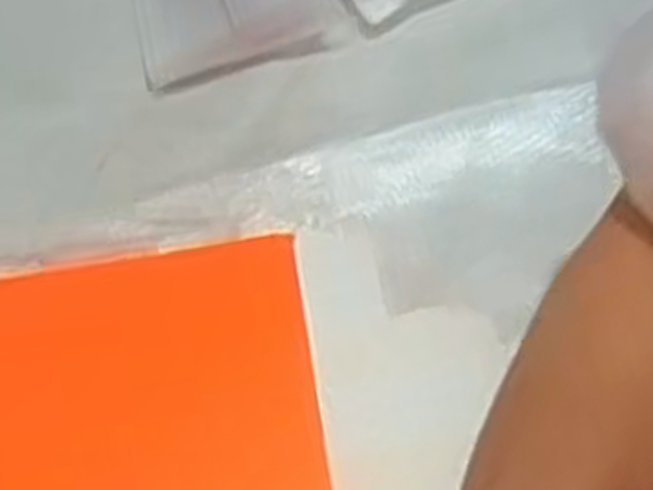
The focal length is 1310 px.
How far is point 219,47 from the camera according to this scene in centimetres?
57.5

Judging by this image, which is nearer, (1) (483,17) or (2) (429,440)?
(2) (429,440)

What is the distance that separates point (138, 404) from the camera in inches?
18.94

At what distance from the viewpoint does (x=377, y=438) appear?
0.472 m

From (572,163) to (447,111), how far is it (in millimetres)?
57

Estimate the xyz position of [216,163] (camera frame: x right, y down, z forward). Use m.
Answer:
(-0.046, -0.034, 0.557)

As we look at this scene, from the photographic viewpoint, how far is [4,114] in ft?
1.893

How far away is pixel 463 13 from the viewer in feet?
1.916

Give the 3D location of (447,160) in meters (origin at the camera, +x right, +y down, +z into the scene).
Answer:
(0.051, -0.035, 0.542)

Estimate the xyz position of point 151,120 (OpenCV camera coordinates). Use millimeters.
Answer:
(-75, -54, 571)

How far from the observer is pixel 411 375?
1.620 feet

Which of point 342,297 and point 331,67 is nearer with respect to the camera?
point 342,297

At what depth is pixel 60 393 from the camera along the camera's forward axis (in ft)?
1.564

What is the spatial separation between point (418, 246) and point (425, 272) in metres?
0.011

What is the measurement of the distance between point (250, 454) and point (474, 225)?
13.1cm

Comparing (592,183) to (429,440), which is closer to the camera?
(429,440)

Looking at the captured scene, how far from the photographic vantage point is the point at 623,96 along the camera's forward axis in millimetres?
377

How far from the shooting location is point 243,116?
0.569 m

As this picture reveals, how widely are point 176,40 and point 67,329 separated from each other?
0.151 m

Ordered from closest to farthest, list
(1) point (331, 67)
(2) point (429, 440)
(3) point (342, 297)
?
(2) point (429, 440)
(3) point (342, 297)
(1) point (331, 67)

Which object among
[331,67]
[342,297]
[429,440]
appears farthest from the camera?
[331,67]

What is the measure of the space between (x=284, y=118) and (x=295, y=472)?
0.158m

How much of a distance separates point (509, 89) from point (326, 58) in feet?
0.270
